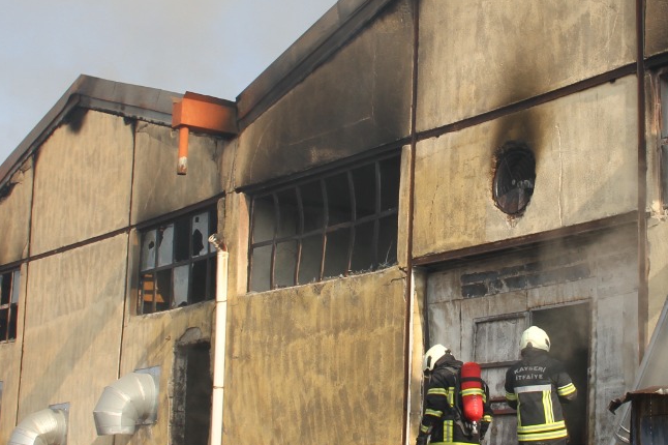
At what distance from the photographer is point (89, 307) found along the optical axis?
1709cm

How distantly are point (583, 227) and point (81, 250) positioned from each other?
995 centimetres

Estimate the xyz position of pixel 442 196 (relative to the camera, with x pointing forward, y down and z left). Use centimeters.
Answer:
(1113, -25, -103)

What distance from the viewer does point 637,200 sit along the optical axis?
9047 millimetres

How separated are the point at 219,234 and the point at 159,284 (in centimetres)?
199

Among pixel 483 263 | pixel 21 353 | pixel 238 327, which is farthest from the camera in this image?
pixel 21 353

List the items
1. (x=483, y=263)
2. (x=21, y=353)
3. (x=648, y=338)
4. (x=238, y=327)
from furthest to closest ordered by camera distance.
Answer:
(x=21, y=353), (x=238, y=327), (x=483, y=263), (x=648, y=338)

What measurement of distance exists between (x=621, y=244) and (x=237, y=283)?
5919 mm

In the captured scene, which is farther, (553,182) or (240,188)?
(240,188)

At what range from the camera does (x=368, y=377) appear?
11.6 metres

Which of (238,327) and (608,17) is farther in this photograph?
(238,327)

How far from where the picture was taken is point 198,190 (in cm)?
1501

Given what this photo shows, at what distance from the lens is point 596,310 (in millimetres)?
9540

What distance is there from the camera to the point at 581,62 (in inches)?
387

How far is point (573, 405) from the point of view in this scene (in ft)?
32.1

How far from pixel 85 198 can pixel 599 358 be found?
34.2 ft

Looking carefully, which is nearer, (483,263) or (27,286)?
(483,263)

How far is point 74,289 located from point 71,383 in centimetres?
139

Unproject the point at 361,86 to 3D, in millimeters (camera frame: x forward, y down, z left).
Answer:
(12533, -1449, -300)

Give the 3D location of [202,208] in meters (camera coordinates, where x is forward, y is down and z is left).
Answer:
(15.01, -0.18, 1.65)

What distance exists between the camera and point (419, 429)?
10.4m

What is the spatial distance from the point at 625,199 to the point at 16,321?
12.6 m

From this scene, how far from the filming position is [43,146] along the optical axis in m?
19.4
